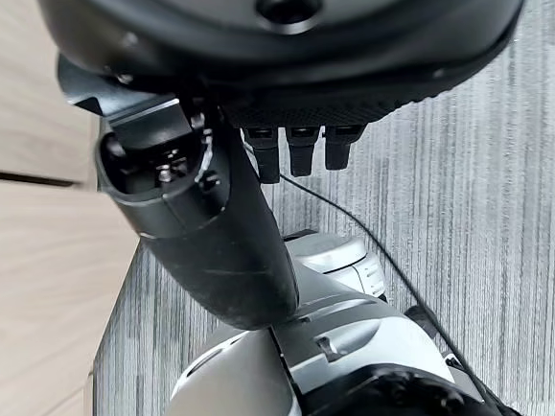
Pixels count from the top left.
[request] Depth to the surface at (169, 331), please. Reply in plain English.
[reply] In this image, the depth of the surface at (169, 331) is roughly 0.631 m.
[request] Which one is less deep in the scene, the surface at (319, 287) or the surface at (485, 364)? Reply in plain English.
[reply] Of the surface at (319, 287) and the surface at (485, 364), the shallower in depth is the surface at (319, 287).
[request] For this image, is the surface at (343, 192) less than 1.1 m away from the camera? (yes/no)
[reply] yes
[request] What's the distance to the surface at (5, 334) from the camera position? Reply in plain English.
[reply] The depth of the surface at (5, 334) is 0.404 m.
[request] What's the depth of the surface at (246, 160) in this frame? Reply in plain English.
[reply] Relative to the camera, the surface at (246, 160) sits at a depth of 0.072 m.
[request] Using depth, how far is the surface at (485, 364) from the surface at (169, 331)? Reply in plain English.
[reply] Measured point to point, the surface at (485, 364) and the surface at (169, 331) are 0.630 m apart.
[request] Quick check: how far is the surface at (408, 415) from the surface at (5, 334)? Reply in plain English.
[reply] The 3D distance between the surface at (408, 415) and the surface at (5, 334) comes to 0.552 m.
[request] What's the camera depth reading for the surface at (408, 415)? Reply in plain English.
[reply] Relative to the camera, the surface at (408, 415) sits at a depth of 0.082 m.
